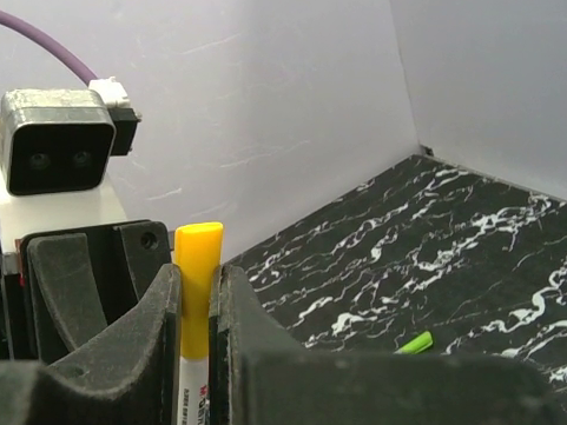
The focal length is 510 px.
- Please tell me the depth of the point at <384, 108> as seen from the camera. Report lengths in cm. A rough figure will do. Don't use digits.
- ninety-four centimetres
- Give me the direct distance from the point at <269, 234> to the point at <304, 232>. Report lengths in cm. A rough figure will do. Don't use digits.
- six centimetres
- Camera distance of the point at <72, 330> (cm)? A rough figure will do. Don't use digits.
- eighteen centimetres
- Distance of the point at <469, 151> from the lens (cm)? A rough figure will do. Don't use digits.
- eighty-eight centimetres
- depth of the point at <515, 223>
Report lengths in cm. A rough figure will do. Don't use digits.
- seventy-two centimetres
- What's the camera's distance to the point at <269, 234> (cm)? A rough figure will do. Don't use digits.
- eighty-seven centimetres
